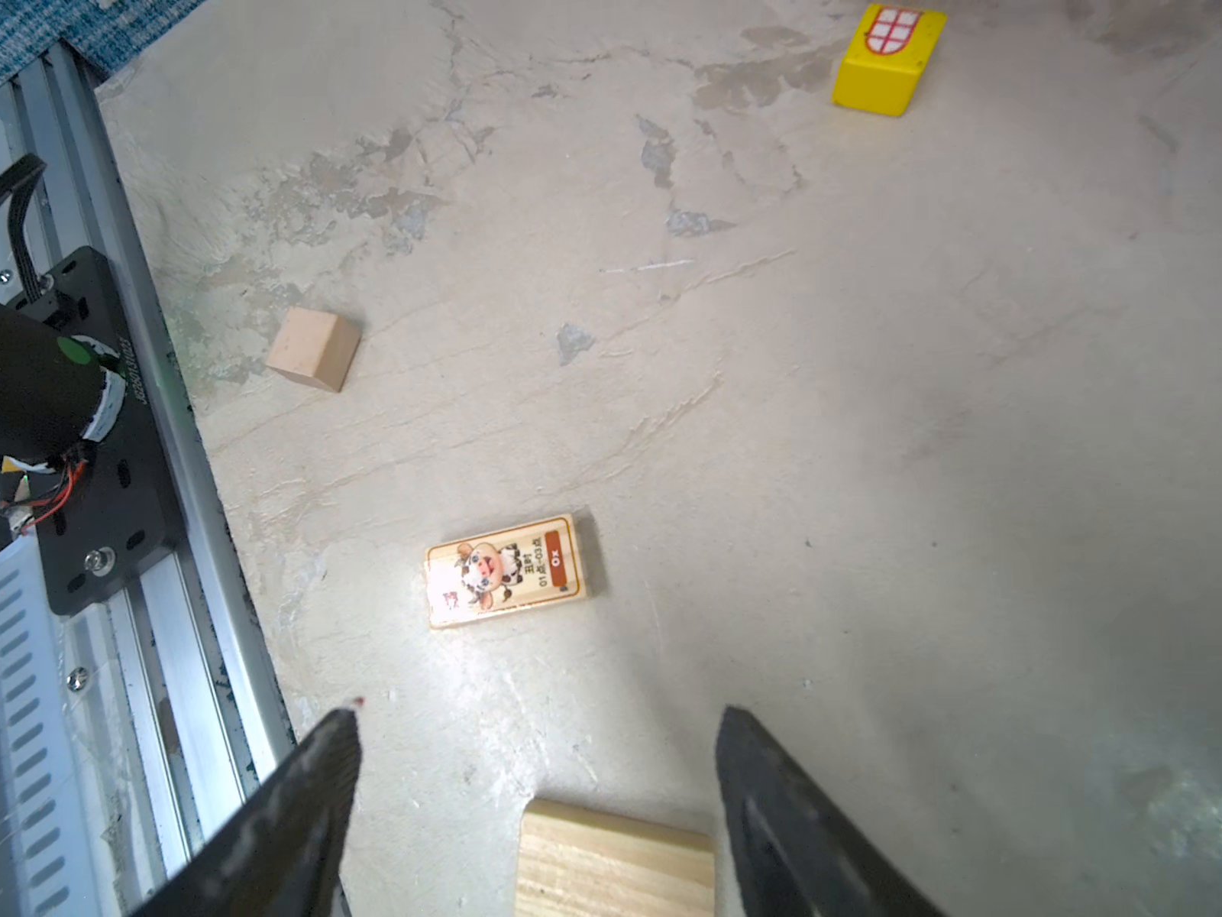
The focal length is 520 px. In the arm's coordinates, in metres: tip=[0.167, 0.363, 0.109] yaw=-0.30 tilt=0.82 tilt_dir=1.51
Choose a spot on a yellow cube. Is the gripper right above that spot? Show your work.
Yellow cube: at (895, 40)
Going straight down, the gripper lands at: (600, 692)
Gap right in the picture ≈ 0.128 m
Gap up in the picture ≈ 0.221 m
Picture right, in the arm's axes = (cos(yaw), sin(yaw)) = (cos(-0.30), sin(-0.30)) = (0.955, -0.296)
Picture up, in the arm's axes = (-sin(yaw), cos(yaw)) = (0.296, 0.955)
Move = gap right × picture right + gap up × picture up = 0.128 × (0.955, -0.296) + 0.221 × (0.296, 0.955) = (0.188, 0.173) m
New position = tip + move = (0.167, 0.363) + (0.188, 0.173) = (0.355, 0.536) m
Distance to move = √(0.188² + 0.173²) = 0.255 m
Lined up (within 0.02 m)? 0.255 ≥ 0.02, so no
